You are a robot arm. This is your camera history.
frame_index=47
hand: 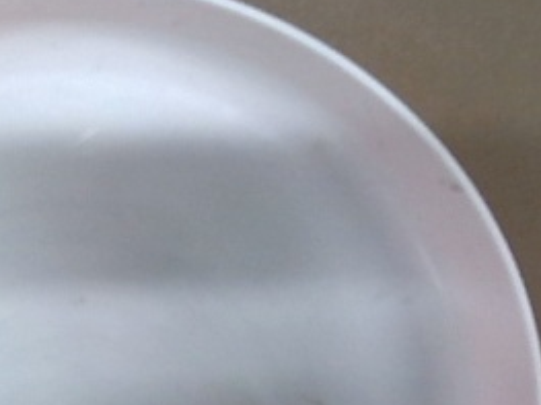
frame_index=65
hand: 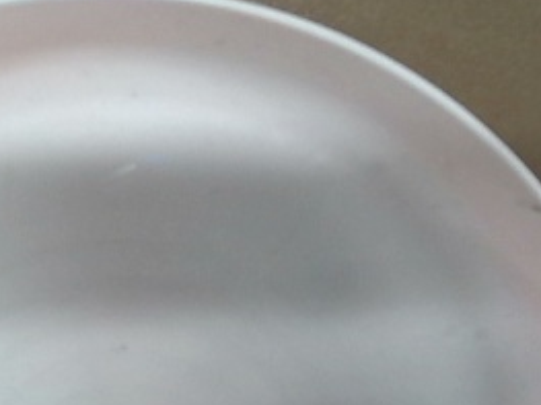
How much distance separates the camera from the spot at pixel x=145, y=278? About 14.0 cm
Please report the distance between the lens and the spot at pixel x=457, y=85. About 14.6 cm
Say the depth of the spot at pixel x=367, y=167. About 13.7 cm
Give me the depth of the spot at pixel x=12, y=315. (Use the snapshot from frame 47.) About 15.3 cm
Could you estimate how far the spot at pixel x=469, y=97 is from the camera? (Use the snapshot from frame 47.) About 16.3 cm
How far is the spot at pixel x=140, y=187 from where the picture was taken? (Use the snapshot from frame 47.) About 15.3 cm
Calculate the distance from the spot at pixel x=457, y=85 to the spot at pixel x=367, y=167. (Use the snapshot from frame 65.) About 2.4 cm
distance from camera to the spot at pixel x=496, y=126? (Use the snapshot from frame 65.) About 14.8 cm
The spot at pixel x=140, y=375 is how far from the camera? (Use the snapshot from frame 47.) About 15.8 cm
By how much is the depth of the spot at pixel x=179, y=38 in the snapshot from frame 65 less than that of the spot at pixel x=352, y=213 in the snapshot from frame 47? 3.0 cm
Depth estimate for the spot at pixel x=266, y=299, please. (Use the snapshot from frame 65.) About 14.2 cm
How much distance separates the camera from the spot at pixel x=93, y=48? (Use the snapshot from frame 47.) About 14.4 cm
